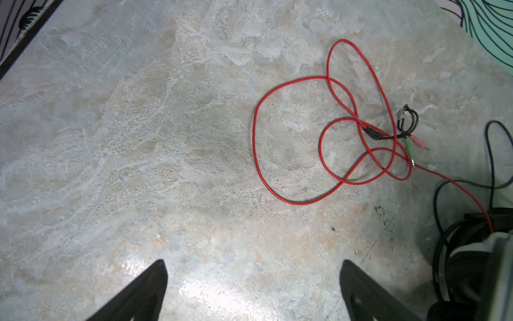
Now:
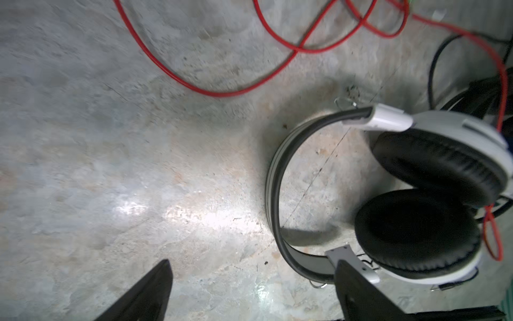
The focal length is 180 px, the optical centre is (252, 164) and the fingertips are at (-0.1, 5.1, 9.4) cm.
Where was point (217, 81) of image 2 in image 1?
[293, 195]
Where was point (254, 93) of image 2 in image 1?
[314, 204]
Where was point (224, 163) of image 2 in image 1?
[289, 251]
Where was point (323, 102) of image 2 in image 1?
[359, 215]
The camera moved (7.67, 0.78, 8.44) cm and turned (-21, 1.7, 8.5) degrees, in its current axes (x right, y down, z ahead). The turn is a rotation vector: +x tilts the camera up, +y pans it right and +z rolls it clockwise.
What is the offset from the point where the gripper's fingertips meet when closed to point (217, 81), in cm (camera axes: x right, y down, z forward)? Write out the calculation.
Same point in image 1: (293, 195)
Lens distortion: small
Corrected for the turn = (293, 195) rotated by (21, -1.7, -8.5) degrees = (287, 122)
Shift in x = 287 - 217 = 70 px
Pixels from centre = 287 - 252 = 35 px
Depth = (focal length · move right - pixels from centre · move ahead) / shift = (180 · 7.67 - 35 · 8.44) / 70 = (1380.6 - 295.4) / 70 = 1085.2 / 70 = 15.5 cm
Right of the camera ≈ -3.0 cm
Down from the camera ≈ -6.7 cm
Offset = (right, down, depth) - fingertips = (-3.0, -6.7, 15.5) - (-0.1, 5.1, 9.4) = (-2.9, -11.8, 6.1) cm
Between the fingers? no
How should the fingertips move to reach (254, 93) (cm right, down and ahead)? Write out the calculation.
Same point in image 1: (314, 204)
Lens distortion: small
Corrected for the turn = (314, 204) rotated by (21, -1.7, -8.5) degrees = (308, 128)
Shift in x = 308 - 254 = 54 px
Pixels from centre = 308 - 252 = 56 px
Depth = (focal length · move right - pixels from centre · move ahead) / shift = (180 · 7.67 - 56 · 8.44) / 54 = (1380.6 - 472.64) / 54 = 907.96 / 54 = 16.8 cm
Right of the camera ≈ 0.1 cm
Down from the camera ≈ -6.2 cm
Offset = (right, down, depth) - fingertips = (0.1, -6.2, 16.8) - (-0.1, 5.1, 9.4) = (0.2, -11.3, 7.4) cm
Between the fingers? no
